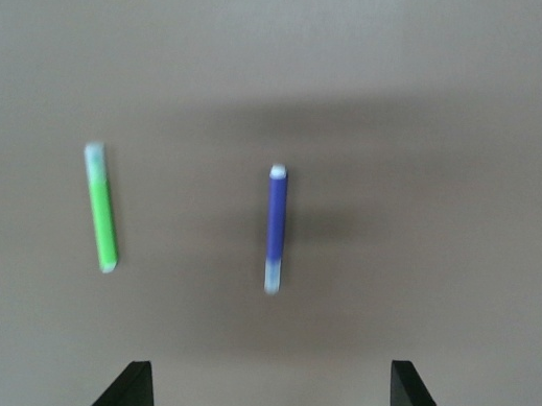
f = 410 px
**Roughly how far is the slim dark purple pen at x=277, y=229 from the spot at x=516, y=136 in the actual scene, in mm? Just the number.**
228

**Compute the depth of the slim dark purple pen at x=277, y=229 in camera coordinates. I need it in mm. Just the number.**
390

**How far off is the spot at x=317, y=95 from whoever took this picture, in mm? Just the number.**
345

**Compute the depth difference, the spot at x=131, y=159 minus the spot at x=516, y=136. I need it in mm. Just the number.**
52

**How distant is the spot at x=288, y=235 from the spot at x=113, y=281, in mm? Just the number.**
202

